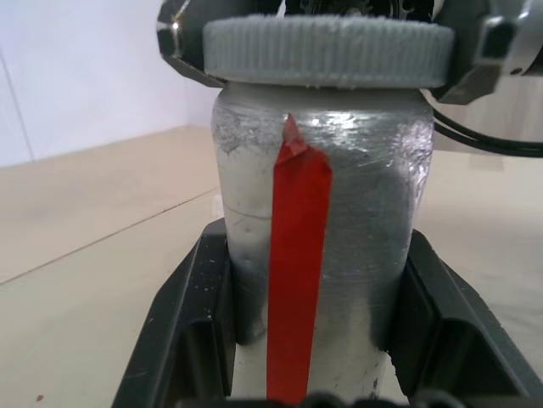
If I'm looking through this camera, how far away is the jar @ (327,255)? about 6.0 centimeters
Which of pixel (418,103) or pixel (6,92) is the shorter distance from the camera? pixel (418,103)
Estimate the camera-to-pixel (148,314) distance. about 6.1 centimeters
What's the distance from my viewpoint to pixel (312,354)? about 7.0 centimeters
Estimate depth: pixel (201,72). about 6.5 centimeters
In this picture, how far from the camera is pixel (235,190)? about 6.3 centimeters
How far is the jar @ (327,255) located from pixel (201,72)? about 4.2 centimeters
